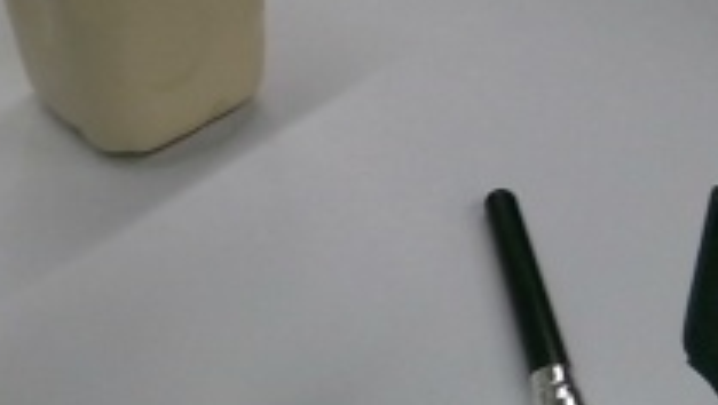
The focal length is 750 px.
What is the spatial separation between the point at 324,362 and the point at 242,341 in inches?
1.00

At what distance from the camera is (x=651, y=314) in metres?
0.244

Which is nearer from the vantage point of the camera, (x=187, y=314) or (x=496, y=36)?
(x=187, y=314)

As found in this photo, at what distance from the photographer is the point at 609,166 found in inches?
11.56

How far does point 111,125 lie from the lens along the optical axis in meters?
0.258

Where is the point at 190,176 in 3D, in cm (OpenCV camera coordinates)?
(-6.4, -1.0, 27.4)

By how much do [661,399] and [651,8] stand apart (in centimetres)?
22.9

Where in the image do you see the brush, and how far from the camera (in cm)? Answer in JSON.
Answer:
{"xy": [554, 396], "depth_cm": 21.6}

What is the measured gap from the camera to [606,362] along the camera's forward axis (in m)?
0.229

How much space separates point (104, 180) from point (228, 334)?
8.7cm

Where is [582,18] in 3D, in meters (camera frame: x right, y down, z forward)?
(0.106, -0.089, 0.374)

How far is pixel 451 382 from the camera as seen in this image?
0.219 m

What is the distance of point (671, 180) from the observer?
0.290 m

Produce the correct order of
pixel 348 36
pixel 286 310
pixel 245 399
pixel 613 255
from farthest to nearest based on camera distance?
pixel 348 36
pixel 613 255
pixel 286 310
pixel 245 399

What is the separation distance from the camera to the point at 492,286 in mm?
247

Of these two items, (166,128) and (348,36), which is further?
(348,36)

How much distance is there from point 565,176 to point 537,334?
0.270 feet

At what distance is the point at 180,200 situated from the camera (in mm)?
265
